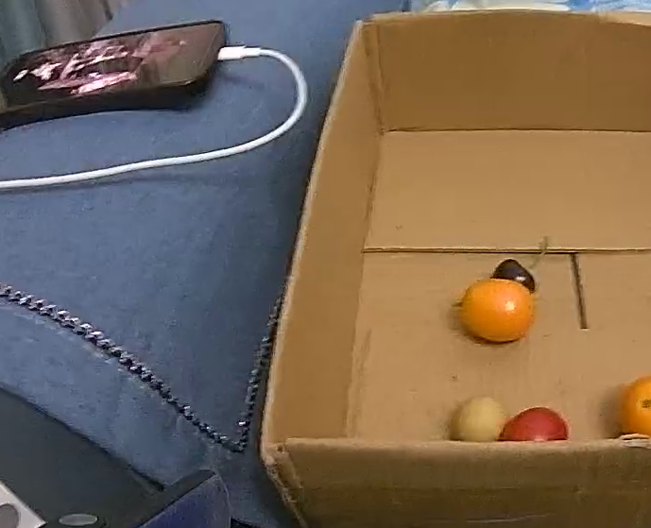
- more distant of the spot at 277,402 / the spot at 330,159: The spot at 330,159.
- viewer distance to the spot at 369,386: 37.4 cm.
- the spot at 330,159 → the spot at 637,121 length: 25.7 cm.
- the spot at 457,112 depth (from camera): 50.7 cm.
